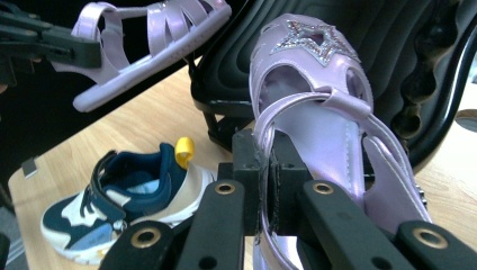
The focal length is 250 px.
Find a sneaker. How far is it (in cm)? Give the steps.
Location: (146, 187)
Endpoints: (45, 238), (191, 163)
Size in pixels = √((191 - 45)² + (238 - 163)²) = 164 px
Real size ≈ 19.3 cm
Depth = focal length · real size / size in pixels = 250 · 19.3 / 164 = 29.4 cm
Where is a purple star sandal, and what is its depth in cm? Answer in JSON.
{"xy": [330, 81], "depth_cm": 10.7}
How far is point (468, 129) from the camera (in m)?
0.317
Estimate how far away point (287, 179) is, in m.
0.079
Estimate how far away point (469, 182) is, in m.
0.267
